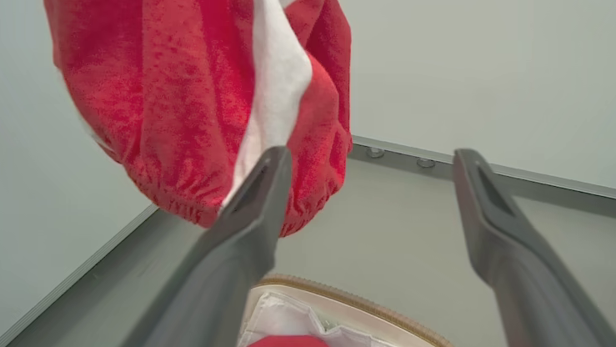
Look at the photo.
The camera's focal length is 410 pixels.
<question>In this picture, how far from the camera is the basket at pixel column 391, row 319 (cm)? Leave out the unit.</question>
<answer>43.6</answer>
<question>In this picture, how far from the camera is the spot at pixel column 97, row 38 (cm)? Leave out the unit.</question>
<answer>13.4</answer>
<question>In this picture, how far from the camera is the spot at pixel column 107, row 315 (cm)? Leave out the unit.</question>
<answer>68.1</answer>
